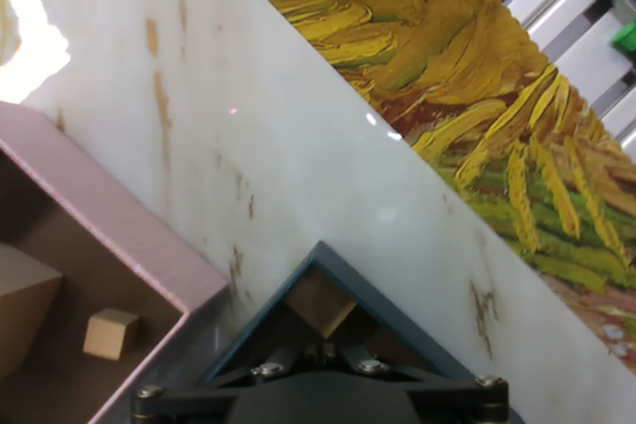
In the real world, how wide is the small wooden cube located at x=112, y=324?
Answer:
Roughly 24 mm.
